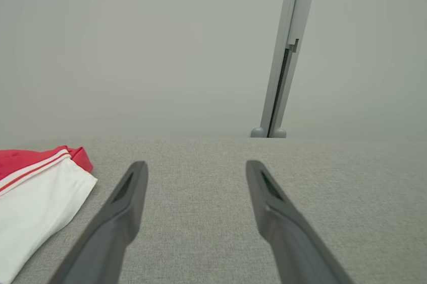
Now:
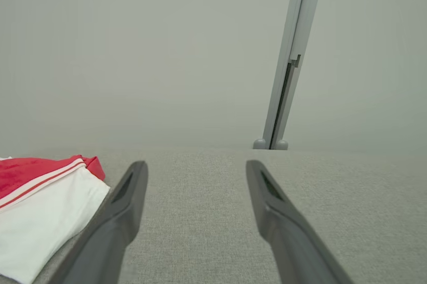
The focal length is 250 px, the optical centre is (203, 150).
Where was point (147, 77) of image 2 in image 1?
[140, 65]
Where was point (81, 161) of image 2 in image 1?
[66, 152]
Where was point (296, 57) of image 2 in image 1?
[294, 41]
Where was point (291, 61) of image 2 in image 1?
[289, 46]
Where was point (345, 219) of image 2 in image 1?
[347, 208]
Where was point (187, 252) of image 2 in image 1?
[178, 246]
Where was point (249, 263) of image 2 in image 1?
[245, 256]
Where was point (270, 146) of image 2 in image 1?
[268, 134]
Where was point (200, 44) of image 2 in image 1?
[193, 29]
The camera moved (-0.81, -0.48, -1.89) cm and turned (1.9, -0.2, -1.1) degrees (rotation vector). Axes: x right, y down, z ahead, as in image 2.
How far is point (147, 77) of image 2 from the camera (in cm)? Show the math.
Match in image 1: (140, 65)
Lens distortion: small
Without the rotation = (140, 65) rotated by (-1.9, 0.2, 1.1) degrees = (143, 73)
Shift in x = 143 - 147 = -4 px, too small to triangulate
Depth by eye ~ 70.5 cm
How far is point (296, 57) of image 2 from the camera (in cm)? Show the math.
Match in image 1: (294, 41)
Lens distortion: small
Without the rotation = (294, 41) rotated by (-1.9, 0.2, 1.1) degrees = (296, 52)
Shift in y = 52 - 57 = -5 px, too small to triangulate
Depth by eye ~ 69.2 cm
